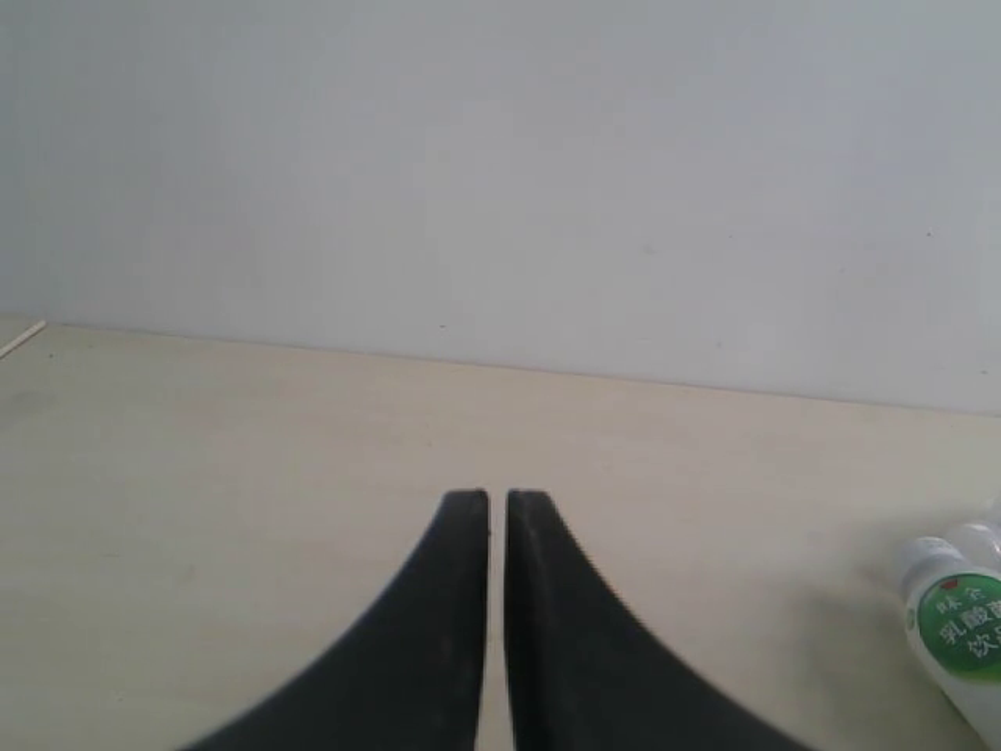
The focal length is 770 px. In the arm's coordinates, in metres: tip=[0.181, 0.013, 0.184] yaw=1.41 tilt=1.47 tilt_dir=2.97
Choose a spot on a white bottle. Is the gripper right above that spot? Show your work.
White bottle: at (950, 593)
Where the gripper would land: below the picture
Gap right in the picture ≈ 0.238 m
Gap up in the picture ≈ 0.195 m
Picture right, in the arm's axes = (cos(yaw), sin(yaw)) = (cos(1.41), sin(1.41)) = (0.160, 0.987)
Picture up, in the arm's axes = (-sin(yaw), cos(yaw)) = (-0.987, 0.160)
Move = gap right · picture right + gap up · picture up = 0.238 · (0.160, 0.987) + 0.195 · (-0.987, 0.160) = (-0.154, 0.266) m
Target = tip + move = (0.181, 0.013) + (-0.154, 0.266) = (0.027, 0.279) m
Length of the move = √((-0.154)² + 0.266²) = 0.307 m
Lined up (within 0.02 m)? 0.307 ≥ 0.02, so no
